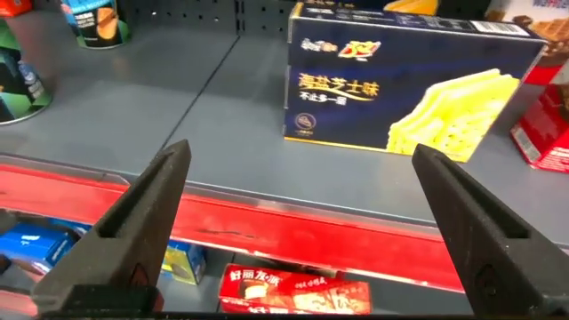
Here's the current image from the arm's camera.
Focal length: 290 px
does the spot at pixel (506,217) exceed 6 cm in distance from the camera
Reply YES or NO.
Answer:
YES
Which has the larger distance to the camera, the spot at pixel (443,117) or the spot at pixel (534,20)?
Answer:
the spot at pixel (534,20)
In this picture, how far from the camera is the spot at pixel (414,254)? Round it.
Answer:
21 cm
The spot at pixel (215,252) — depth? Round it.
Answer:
64 cm
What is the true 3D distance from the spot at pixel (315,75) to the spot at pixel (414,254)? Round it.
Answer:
15 cm
